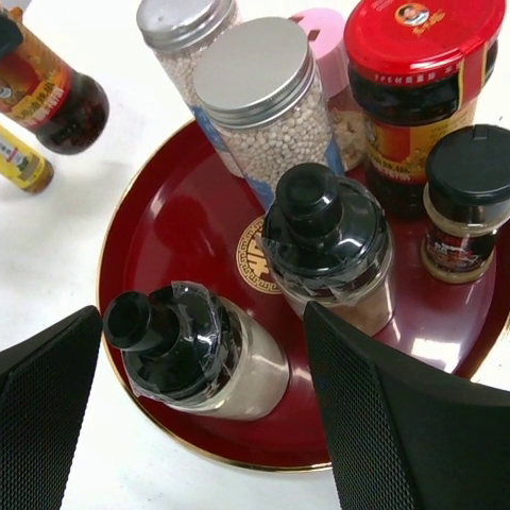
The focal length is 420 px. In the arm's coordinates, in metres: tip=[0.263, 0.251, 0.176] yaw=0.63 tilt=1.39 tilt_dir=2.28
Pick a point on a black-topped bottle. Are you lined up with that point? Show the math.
Black-topped bottle: pixel (198, 356)
Going straight down, the gripper lands at: (305, 390)
Error right in the image ≈ -0.021 m
Error up in the image ≈ -0.003 m
Image right, in the arm's axes = (cos(yaw), sin(yaw)) = (cos(0.63), sin(0.63)) = (0.808, 0.589)
Image up, in the arm's axes = (-sin(yaw), cos(yaw)) = (-0.589, 0.808)
Move = error right * image right + error up * image up = -0.021 * (0.808, 0.589) + (-0.003) * (-0.589, 0.808) = (-0.015, -0.015) m
Goal = tip + move = (0.263, 0.251) + (-0.015, -0.015) = (0.248, 0.236) m
Length of the move = sqrt((-0.015)^2 + (-0.015)^2) = 0.021 m
Lined up (within 0.02 m)? 0.021 >= 0.02, so no
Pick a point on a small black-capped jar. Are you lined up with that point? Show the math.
Small black-capped jar: pixel (479, 169)
Going straight down, the gripper lands at: (305, 390)
Error right in the image ≈ 0.110 m
Error up in the image ≈ 0.062 m
Image right, in the arm's axes = (cos(yaw), sin(yaw)) = (cos(0.63), sin(0.63)) = (0.808, 0.589)
Image up, in the arm's axes = (-sin(yaw), cos(yaw)) = (-0.589, 0.808)
Move = error right * image right + error up * image up = 0.110 * (0.808, 0.589) + 0.062 * (-0.589, 0.808) = (0.052, 0.115) m
Goal = tip + move = (0.263, 0.251) + (0.052, 0.115) = (0.315, 0.366) m
Length of the move = sqrt(0.052^2 + 0.115^2) = 0.126 m
Lined up (within 0.02 m)? 0.126 >= 0.02, so no
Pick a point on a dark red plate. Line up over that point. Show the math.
Dark red plate: pixel (186, 222)
Going straight down, the gripper lands at: (305, 390)
Error right in the image ≈ -0.086 m
Error up in the image ≈ 0.150 m
Image right, in the arm's axes = (cos(yaw), sin(yaw)) = (cos(0.63), sin(0.63)) = (0.808, 0.589)
Image up, in the arm's axes = (-sin(yaw), cos(yaw)) = (-0.589, 0.808)
Move = error right * image right + error up * image up = -0.086 * (0.808, 0.589) + 0.150 * (-0.589, 0.808) = (-0.158, 0.071) m
Goal = tip + move = (0.263, 0.251) + (-0.158, 0.071) = (0.105, 0.322) m
Length of the move = sqrt((-0.158)^2 + 0.071^2) = 0.173 m
Lined up to begin with (within 0.02 m)? 0.173 >= 0.02, so no
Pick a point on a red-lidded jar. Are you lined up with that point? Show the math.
Red-lidded jar: pixel (422, 57)
Going straight down, the gripper lands at: (305, 390)
Error right in the image ≈ 0.096 m
Error up in the image ≈ 0.103 m
Image right, in the arm's axes = (cos(yaw), sin(yaw)) = (cos(0.63), sin(0.63)) = (0.808, 0.589)
Image up, in the arm's axes = (-sin(yaw), cos(yaw)) = (-0.589, 0.808)
Move = error right * image right + error up * image up = 0.096 * (0.808, 0.589) + 0.103 * (-0.589, 0.808) = (0.017, 0.140) m
Goal = tip + move = (0.263, 0.251) + (0.017, 0.140) = (0.280, 0.391) m
Length of the move = sqrt(0.017^2 + 0.140^2) = 0.141 m
Lined up (within 0.02 m)? 0.141 >= 0.02, so no
